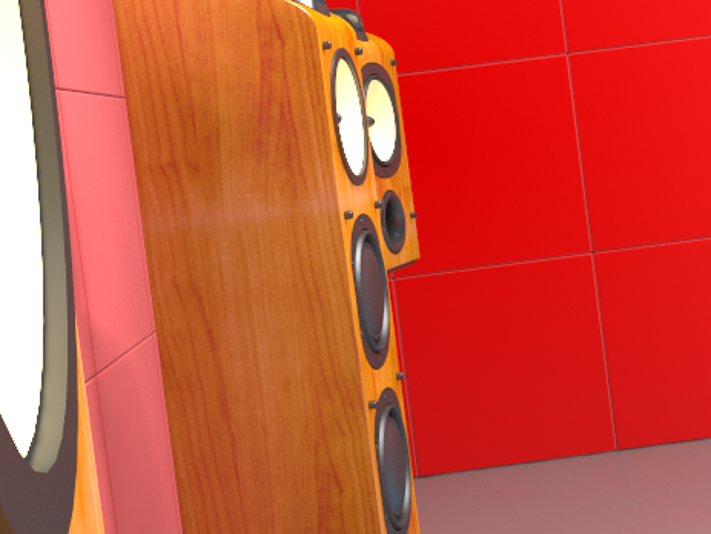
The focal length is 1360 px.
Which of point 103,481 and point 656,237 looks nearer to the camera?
point 103,481

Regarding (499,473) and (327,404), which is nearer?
(327,404)

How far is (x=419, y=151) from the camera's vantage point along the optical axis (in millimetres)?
3357

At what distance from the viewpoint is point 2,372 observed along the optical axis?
0.20 m

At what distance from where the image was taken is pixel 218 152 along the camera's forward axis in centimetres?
153

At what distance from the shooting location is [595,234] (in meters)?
3.35

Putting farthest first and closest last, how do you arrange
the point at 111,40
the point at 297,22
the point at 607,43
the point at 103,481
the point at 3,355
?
1. the point at 607,43
2. the point at 111,40
3. the point at 103,481
4. the point at 297,22
5. the point at 3,355

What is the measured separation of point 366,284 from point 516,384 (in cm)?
189

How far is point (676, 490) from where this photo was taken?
2988mm

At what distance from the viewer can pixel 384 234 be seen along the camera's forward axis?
2.09 meters

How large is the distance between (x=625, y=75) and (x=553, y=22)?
0.22m

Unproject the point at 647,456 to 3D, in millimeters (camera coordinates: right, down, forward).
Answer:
(710, 461, 3310)

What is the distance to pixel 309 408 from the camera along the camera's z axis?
5.06 ft

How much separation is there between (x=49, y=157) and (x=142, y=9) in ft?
4.36

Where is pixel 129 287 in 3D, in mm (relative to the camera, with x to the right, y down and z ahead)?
(-445, 39, 2755)

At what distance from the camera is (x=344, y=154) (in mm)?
1543

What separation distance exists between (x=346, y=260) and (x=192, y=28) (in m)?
0.31

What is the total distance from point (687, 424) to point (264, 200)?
213cm

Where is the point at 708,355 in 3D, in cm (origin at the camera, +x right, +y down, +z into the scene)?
(88, 22, 337)

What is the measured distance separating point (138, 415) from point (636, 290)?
1311 millimetres

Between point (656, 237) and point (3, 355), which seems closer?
point (3, 355)

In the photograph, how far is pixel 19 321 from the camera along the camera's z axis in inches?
8.5

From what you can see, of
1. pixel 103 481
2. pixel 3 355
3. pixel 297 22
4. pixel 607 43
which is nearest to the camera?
pixel 3 355
